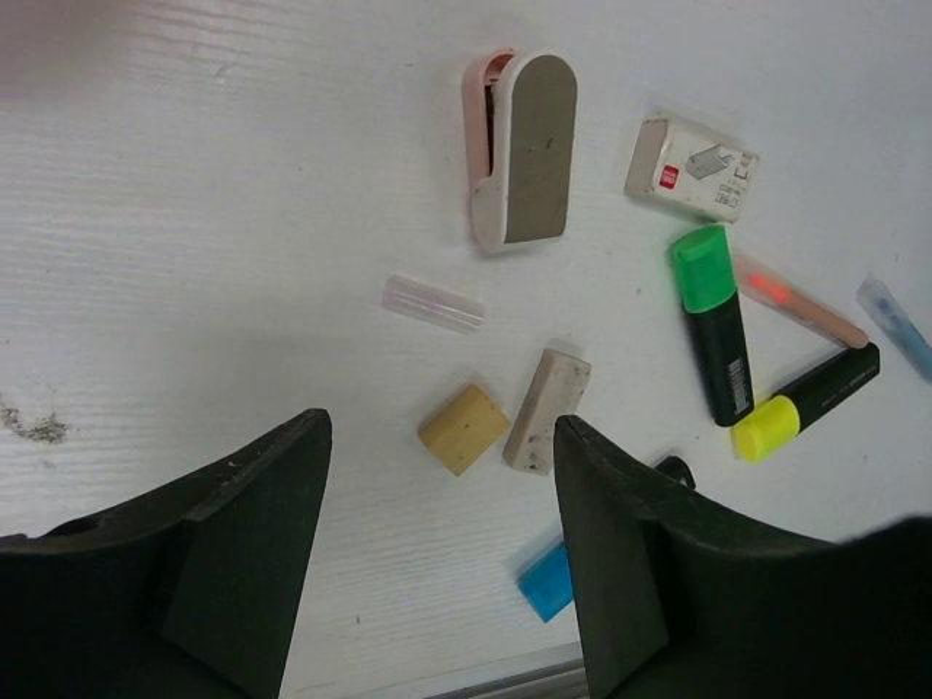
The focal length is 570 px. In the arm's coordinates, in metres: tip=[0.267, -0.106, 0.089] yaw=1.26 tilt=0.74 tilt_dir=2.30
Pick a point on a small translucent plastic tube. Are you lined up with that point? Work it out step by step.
Small translucent plastic tube: at (409, 297)
Spot straight below the gripper: (362, 356)
Offset right in the picture: about 0.019 m
Offset up in the picture: about 0.021 m
Picture right, in the arm's axes = (cos(yaw), sin(yaw)) = (cos(1.26), sin(1.26)) = (0.306, 0.952)
Picture up, in the arm's axes = (-sin(yaw), cos(yaw)) = (-0.952, 0.306)
Move = offset right * picture right + offset up * picture up = 0.019 * (0.306, 0.952) + 0.021 * (-0.952, 0.306) = (-0.014, 0.025) m
New position = tip + move = (0.267, -0.106) + (-0.014, 0.025) = (0.253, -0.081) m
Length of the move = sqrt((-0.014)^2 + 0.025^2) = 0.029 m
Lined up (within 0.02 m)? 0.029 >= 0.02, so no
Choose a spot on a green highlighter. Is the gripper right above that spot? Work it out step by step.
Green highlighter: at (701, 254)
Spot straight below the gripper: (362, 356)
Offset right in the picture: about 0.144 m
Offset up in the picture: about 0.035 m
Picture right, in the arm's axes = (cos(yaw), sin(yaw)) = (cos(1.26), sin(1.26)) = (0.306, 0.952)
Picture up, in the arm's axes = (-sin(yaw), cos(yaw)) = (-0.952, 0.306)
Move = offset right * picture right + offset up * picture up = 0.144 * (0.306, 0.952) + 0.035 * (-0.952, 0.306) = (0.011, 0.148) m
New position = tip + move = (0.267, -0.106) + (0.011, 0.148) = (0.278, 0.042) m
Length of the move = sqrt(0.011^2 + 0.148^2) = 0.148 m
Lined up (within 0.02 m)? 0.148 >= 0.02, so no
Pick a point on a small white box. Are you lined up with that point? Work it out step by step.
Small white box: at (685, 168)
Spot straight below the gripper: (362, 356)
Offset right in the picture: about 0.129 m
Offset up in the picture: about 0.070 m
Picture right, in the arm's axes = (cos(yaw), sin(yaw)) = (cos(1.26), sin(1.26)) = (0.306, 0.952)
Picture up, in the arm's axes = (-sin(yaw), cos(yaw)) = (-0.952, 0.306)
Move = offset right * picture right + offset up * picture up = 0.129 * (0.306, 0.952) + 0.070 * (-0.952, 0.306) = (-0.027, 0.144) m
New position = tip + move = (0.267, -0.106) + (-0.027, 0.144) = (0.240, 0.038) m
Length of the move = sqrt((-0.027)^2 + 0.144^2) = 0.147 m
Lined up (within 0.02 m)? 0.147 >= 0.02, so no
